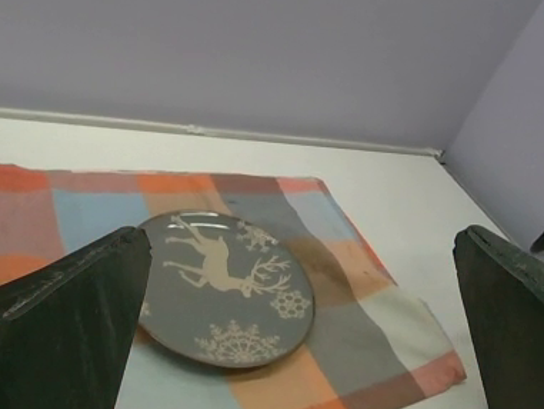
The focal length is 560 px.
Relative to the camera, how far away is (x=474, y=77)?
1.027 metres

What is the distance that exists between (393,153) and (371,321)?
465mm

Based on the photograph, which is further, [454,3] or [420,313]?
[454,3]

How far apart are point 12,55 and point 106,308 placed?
26.47 inches

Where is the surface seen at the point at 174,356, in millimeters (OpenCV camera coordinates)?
(-87, 138, 526)

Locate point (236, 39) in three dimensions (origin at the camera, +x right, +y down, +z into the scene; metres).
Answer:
(-0.050, -0.236, 0.794)

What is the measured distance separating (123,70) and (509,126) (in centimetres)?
69.1

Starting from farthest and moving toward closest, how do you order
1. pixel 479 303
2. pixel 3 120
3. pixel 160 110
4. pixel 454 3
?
pixel 454 3
pixel 160 110
pixel 3 120
pixel 479 303

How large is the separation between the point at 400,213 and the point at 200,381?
1.542 ft

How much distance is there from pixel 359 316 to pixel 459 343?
0.138 m

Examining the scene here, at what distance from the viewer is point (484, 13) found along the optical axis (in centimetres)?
92.5

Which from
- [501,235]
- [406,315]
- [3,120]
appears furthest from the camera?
[501,235]

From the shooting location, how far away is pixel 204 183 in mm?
749

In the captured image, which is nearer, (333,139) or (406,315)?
(406,315)

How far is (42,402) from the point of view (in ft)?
0.331

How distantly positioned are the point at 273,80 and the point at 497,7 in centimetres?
42.3

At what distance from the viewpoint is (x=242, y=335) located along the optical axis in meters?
0.566

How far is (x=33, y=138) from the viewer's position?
70.3cm

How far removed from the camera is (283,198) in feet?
2.580

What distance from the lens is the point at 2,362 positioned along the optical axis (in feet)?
0.291

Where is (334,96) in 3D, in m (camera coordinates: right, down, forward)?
(0.107, -0.182, 0.932)

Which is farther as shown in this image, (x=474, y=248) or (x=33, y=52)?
(x=33, y=52)

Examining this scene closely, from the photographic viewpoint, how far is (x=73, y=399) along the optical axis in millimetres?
112
